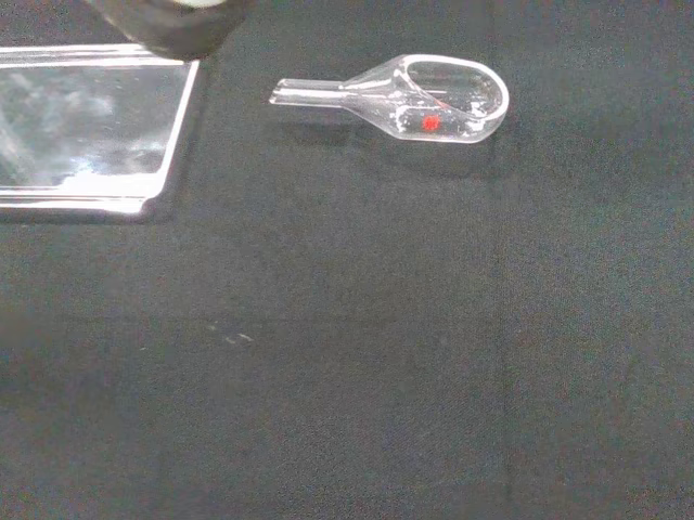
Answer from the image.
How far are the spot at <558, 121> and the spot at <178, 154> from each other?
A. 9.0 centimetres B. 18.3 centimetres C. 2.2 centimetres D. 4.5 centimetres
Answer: B
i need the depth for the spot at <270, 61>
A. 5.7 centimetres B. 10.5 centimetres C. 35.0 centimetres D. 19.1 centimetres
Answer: C
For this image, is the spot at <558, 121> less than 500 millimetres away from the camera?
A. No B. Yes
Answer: B
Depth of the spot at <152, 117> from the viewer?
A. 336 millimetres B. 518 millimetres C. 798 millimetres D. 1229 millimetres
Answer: A
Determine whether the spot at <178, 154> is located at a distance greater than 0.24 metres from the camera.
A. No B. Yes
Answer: B
